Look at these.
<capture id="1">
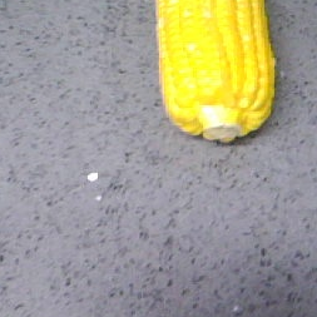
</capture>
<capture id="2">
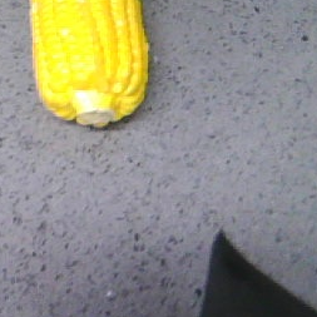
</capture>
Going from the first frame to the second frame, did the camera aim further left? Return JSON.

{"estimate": "no"}

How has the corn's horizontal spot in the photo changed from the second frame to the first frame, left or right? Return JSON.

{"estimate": "right"}

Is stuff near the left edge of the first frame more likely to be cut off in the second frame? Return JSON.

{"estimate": "yes"}

